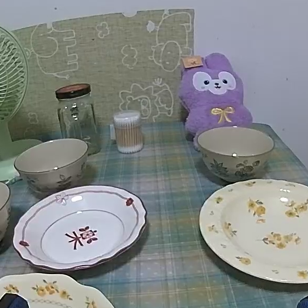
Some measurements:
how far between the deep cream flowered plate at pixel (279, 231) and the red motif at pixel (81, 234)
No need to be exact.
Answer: 10 inches
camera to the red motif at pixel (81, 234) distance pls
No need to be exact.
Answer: 16 inches
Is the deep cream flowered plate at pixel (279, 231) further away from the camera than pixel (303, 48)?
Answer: no
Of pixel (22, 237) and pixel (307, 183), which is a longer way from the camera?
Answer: pixel (307, 183)
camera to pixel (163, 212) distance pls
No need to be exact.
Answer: 18 inches
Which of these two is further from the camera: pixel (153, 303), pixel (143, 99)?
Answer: pixel (143, 99)
